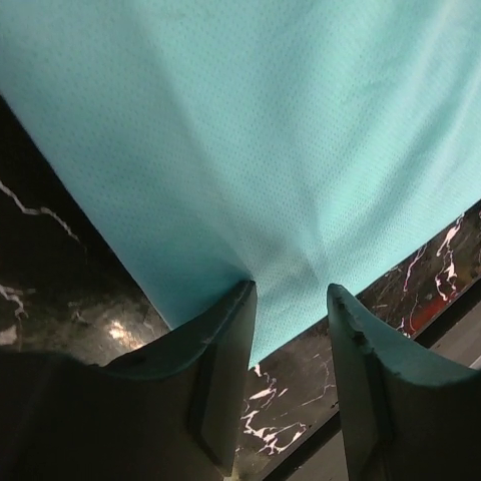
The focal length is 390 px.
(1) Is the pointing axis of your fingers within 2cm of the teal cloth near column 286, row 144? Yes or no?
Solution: no
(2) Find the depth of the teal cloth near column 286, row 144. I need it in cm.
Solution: Close to 11.6cm.
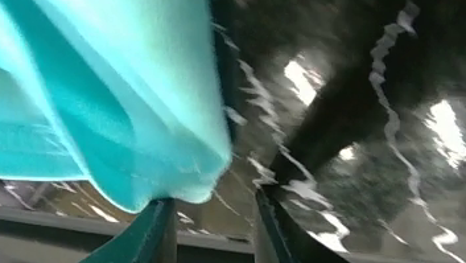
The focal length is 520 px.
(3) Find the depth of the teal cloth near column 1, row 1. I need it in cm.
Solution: Close to 10.3cm.
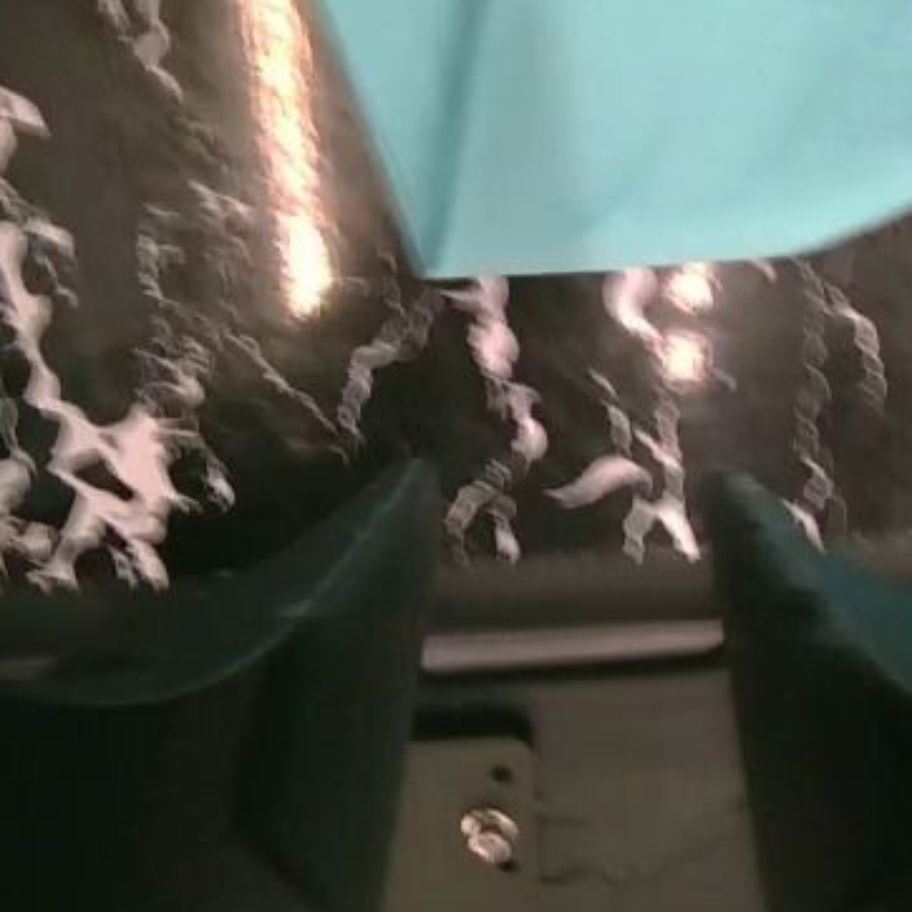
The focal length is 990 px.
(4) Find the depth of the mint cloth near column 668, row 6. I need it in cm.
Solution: Close to 19.9cm.
